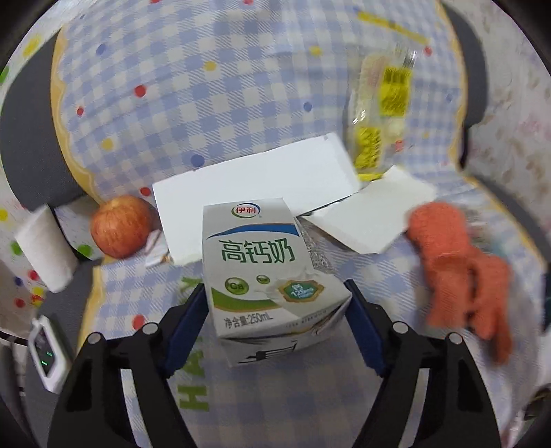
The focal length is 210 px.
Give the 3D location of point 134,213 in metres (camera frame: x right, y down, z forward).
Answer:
(-0.156, -0.021, 0.200)

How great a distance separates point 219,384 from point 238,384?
13 millimetres

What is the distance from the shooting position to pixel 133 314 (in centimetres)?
15.7

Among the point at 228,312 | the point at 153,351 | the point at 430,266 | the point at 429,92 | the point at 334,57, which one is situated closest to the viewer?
the point at 153,351

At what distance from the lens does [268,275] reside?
10.6 cm

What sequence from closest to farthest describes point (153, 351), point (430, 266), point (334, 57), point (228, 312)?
point (153, 351), point (228, 312), point (430, 266), point (334, 57)

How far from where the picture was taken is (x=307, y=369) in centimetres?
10.8

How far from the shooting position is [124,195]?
209 millimetres

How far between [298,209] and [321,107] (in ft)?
0.384

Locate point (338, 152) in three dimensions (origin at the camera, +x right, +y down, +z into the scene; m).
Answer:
(0.072, -0.091, 0.222)

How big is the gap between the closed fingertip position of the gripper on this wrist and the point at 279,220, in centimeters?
4.6

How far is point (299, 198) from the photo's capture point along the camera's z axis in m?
0.213

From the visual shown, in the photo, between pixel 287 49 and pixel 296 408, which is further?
pixel 287 49

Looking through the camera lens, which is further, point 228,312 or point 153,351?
point 228,312

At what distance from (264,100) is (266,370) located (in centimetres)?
22.4

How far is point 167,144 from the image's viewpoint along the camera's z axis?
0.589 feet

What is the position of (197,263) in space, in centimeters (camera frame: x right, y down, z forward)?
(-7.1, 2.9, 18.5)

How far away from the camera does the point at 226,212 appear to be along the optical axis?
147 mm

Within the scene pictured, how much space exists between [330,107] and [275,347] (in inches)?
9.01

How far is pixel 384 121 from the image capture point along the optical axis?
207 mm

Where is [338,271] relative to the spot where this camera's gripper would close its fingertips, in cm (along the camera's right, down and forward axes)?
(5.1, -0.4, 3.3)

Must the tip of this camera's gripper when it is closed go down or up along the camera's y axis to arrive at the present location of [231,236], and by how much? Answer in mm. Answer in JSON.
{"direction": "up", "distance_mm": 32}

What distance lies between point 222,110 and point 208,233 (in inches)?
4.84

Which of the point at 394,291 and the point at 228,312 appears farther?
the point at 394,291

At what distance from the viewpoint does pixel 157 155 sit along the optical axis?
0.608 feet

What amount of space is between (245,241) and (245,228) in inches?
0.47

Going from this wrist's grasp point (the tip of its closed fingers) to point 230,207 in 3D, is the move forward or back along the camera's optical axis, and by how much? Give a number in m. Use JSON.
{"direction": "forward", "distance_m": 0.023}
